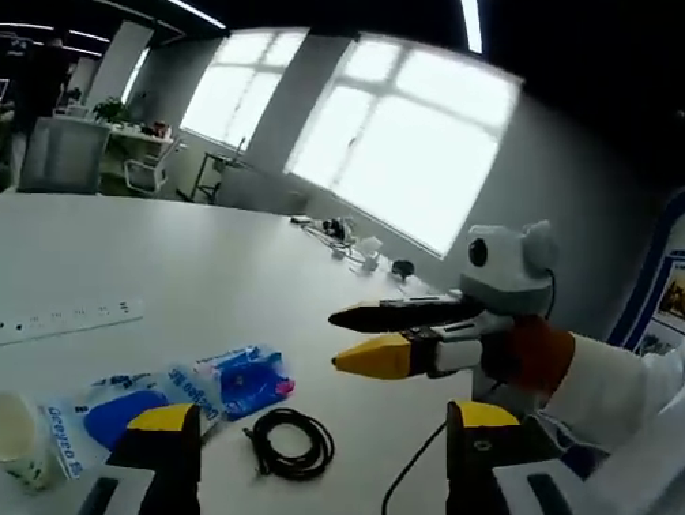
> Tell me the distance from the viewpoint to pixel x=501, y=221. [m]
1.95 m
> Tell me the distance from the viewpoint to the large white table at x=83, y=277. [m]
0.36 m
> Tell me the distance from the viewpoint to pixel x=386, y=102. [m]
2.35 m
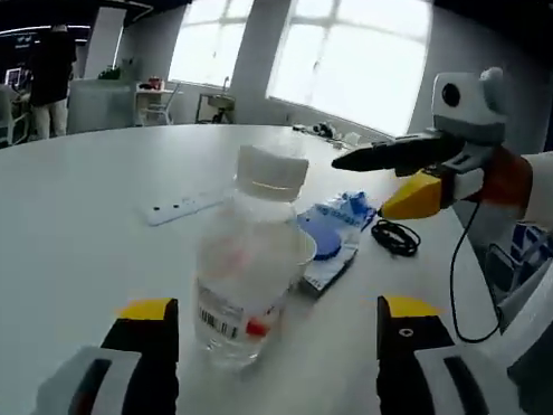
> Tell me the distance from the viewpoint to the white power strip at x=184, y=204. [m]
0.38 m
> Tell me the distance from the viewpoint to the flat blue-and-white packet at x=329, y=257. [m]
0.33 m
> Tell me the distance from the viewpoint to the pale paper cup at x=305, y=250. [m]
0.22 m
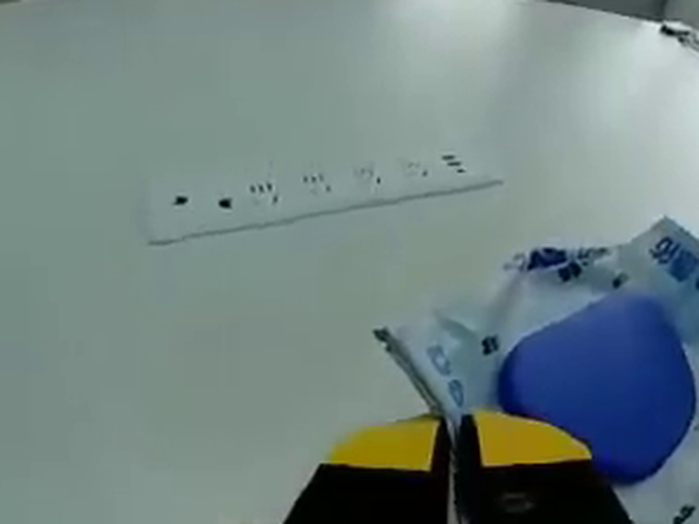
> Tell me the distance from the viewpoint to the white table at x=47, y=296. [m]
0.26 m
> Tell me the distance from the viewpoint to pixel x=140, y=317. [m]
0.27 m
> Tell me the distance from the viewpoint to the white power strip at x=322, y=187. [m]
0.37 m
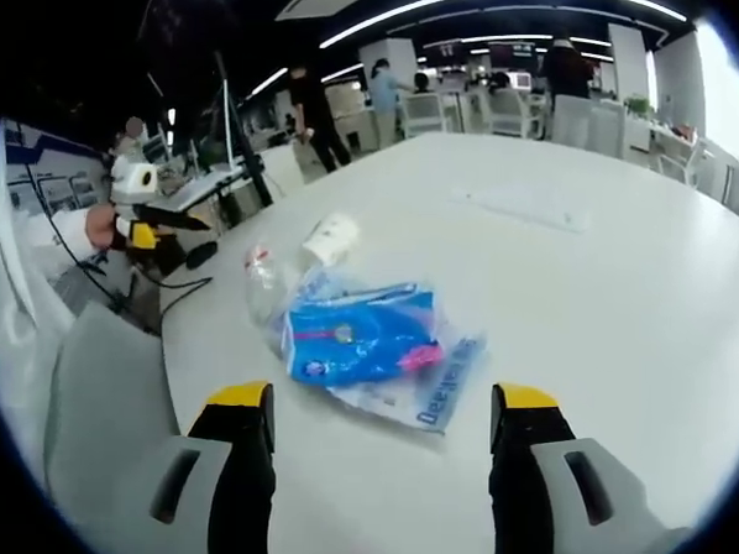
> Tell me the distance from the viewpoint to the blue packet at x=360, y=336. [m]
0.23 m
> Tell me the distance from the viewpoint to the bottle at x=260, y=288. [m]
0.33 m
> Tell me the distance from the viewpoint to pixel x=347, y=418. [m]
0.21 m
